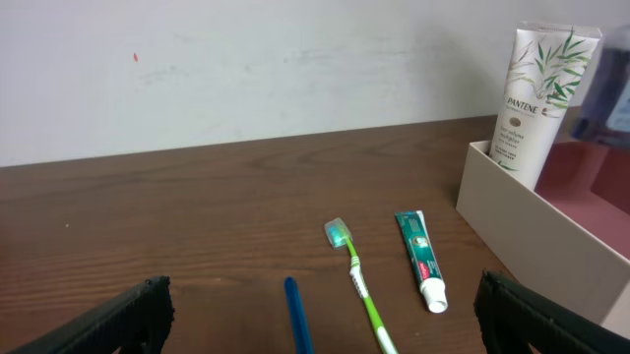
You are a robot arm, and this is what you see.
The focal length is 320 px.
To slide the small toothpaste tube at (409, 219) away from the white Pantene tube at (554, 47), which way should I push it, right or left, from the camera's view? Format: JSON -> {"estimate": "left"}
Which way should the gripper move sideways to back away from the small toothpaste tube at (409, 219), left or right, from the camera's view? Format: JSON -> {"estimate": "left"}
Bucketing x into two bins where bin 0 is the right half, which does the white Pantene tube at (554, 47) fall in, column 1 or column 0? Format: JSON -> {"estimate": "column 0"}
